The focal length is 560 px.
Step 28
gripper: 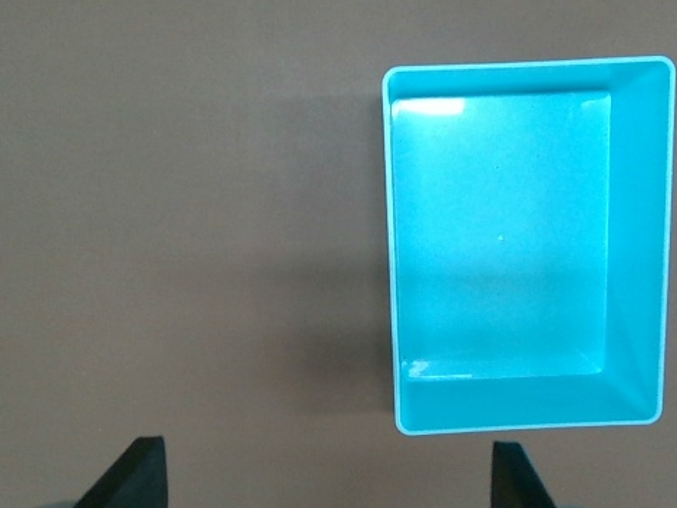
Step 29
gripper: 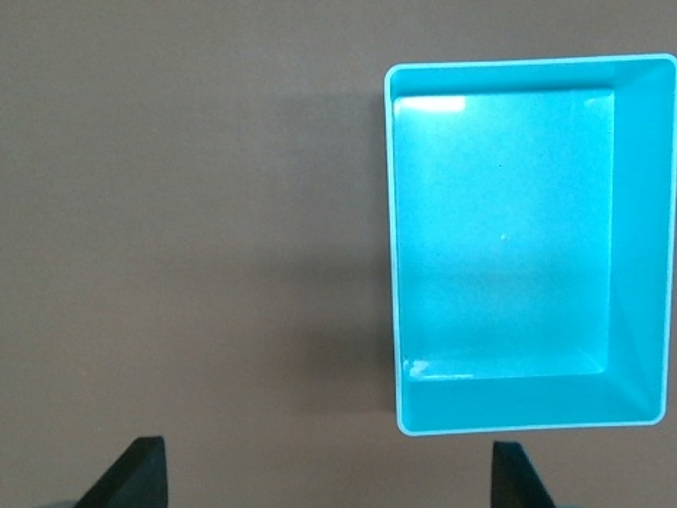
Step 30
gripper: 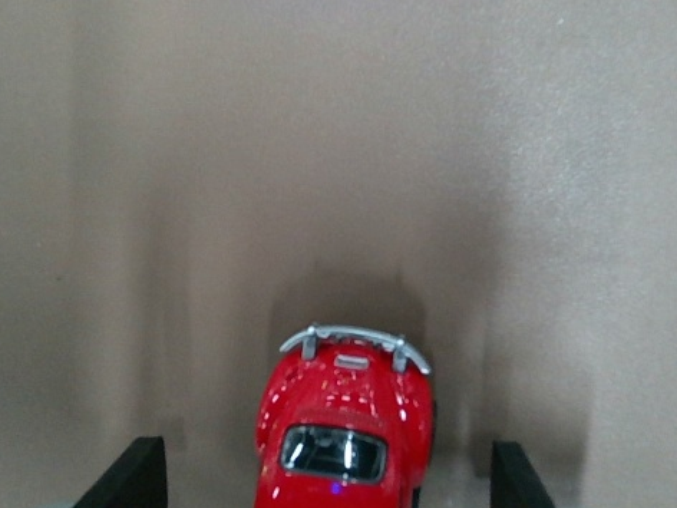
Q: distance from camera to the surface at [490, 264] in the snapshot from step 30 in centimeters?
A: 14.8 cm from the camera.
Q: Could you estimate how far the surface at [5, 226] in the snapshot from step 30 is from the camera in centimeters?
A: I'd say 16.9 cm.
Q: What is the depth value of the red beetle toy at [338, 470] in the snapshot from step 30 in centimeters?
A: I'd say 12.2 cm.
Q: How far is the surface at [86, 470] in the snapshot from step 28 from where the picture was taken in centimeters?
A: Depth: 62.6 cm.
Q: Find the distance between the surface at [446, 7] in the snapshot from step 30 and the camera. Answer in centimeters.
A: 14.3 cm or so.
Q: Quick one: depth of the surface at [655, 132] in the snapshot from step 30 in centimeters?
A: I'd say 13.7 cm.
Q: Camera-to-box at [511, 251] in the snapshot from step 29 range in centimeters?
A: About 55.7 cm.
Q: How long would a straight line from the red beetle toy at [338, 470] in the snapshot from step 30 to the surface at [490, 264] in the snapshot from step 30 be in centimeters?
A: Around 6.6 cm, point to point.
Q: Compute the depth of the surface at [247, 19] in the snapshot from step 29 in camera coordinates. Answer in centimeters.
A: 54.1 cm.
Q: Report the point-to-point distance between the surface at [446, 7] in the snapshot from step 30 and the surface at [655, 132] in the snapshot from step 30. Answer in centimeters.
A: I get 6.3 cm.
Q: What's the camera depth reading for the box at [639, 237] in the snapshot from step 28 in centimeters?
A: Close to 49.1 cm.
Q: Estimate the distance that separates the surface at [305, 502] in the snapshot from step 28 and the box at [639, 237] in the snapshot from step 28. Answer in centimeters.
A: Approximately 44.6 cm.
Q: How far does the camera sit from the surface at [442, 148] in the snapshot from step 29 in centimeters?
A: The depth is 54.6 cm.
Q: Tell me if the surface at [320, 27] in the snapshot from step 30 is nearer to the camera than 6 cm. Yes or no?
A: No
